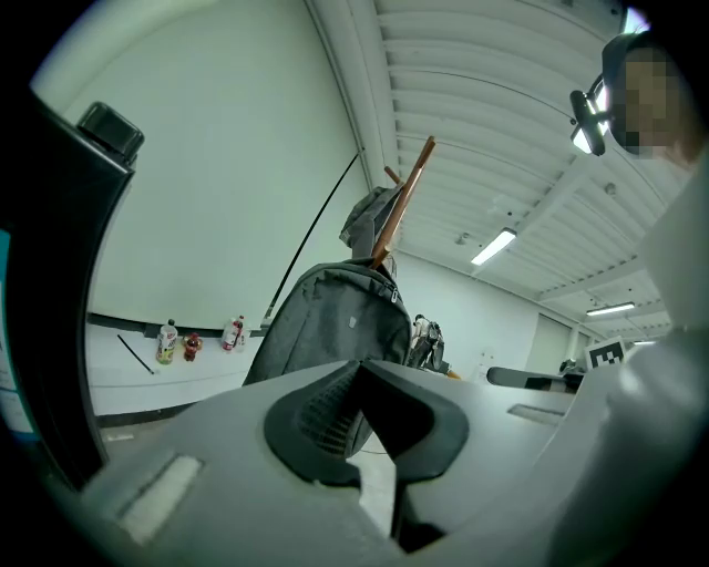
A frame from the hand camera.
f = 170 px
- Find a slanting pole. Give the pixel, then the depth in metres. Don't guess: give "missing" if it isn't shown.
= (404, 199), 0.44 metres
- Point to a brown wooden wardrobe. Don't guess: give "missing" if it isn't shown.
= missing
- Camera distance of pixel (441, 135)? Report lengths in metres. Leave out the unit.
= 1.30
- Locate a backpack with one point. Don't guess: give "missing" if it isn't shown.
= (331, 322)
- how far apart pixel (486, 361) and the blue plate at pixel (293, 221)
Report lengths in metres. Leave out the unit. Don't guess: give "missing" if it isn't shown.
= missing
